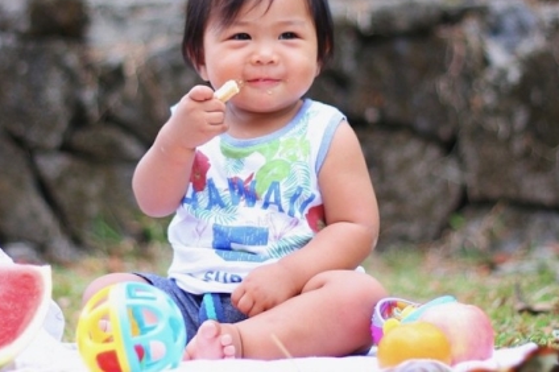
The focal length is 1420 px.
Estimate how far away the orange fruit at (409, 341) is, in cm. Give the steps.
Endpoints: (377, 350), (450, 345)
Actual size ≈ 6.1 cm
Size in the image = √((450 - 377)² + (350 - 345)²) = 73 px
Distance = focal length × actual size / size in the image = 1420 × 6.1 / 73 = 118.7 cm
